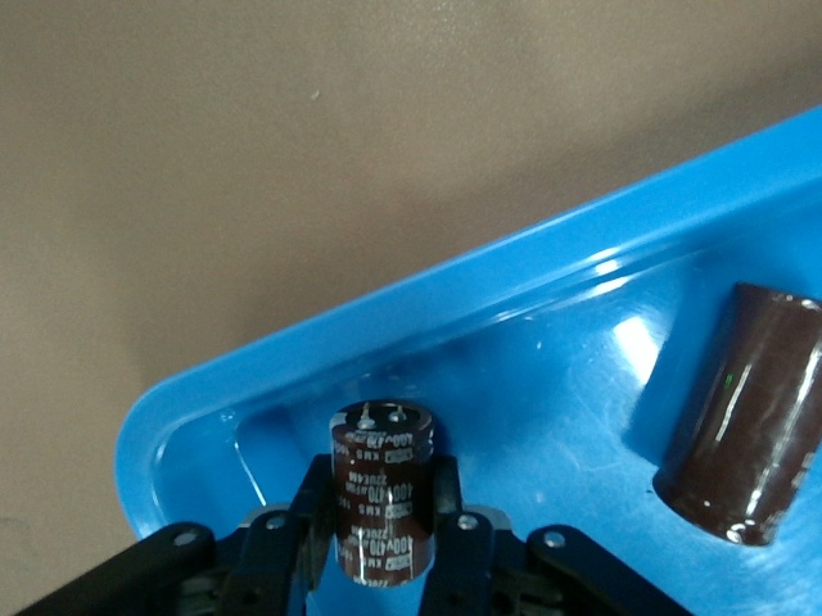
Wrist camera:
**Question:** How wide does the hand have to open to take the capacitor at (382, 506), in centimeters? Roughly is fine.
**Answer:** 3 centimeters.

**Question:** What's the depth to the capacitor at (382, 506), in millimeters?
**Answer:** 134 millimeters.

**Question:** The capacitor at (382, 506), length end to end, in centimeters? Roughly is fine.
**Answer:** 5 centimeters.

